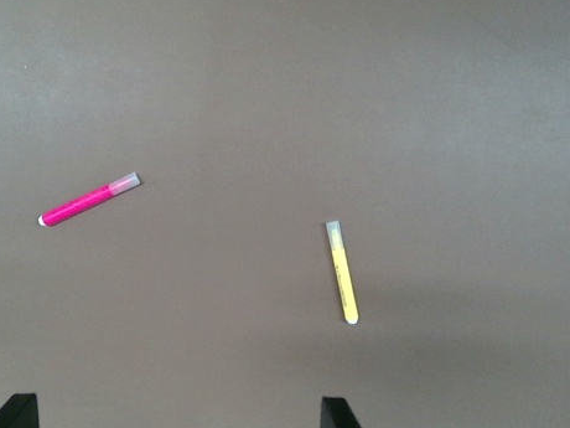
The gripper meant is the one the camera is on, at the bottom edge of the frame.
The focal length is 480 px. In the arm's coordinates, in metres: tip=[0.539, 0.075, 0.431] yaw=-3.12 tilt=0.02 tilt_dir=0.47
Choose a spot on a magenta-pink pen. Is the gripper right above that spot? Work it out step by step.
Magenta-pink pen: at (129, 181)
Going straight down, the gripper lands at: (210, 237)
Offset right in the image ≈ -0.098 m
Offset up in the image ≈ 0.069 m
Image right, in the arm's axes = (cos(yaw), sin(yaw)) = (cos(-3.12), sin(-3.12)) = (-1.000, -0.022)
Image up, in the arm's axes = (-sin(yaw), cos(yaw)) = (0.022, -1.000)
Move = offset right × image right + offset up × image up = -0.098 × (-1.000, -0.022) + 0.069 × (0.022, -1.000) = (0.100, -0.067) m
Goal = tip + move = (0.539, 0.075) + (0.100, -0.067) = (0.639, 0.008) m
Length of the move = √(0.100² + (-0.067)²) = 0.120 m
Lined up (within 0.02 m)? 0.120 ≥ 0.02, so no
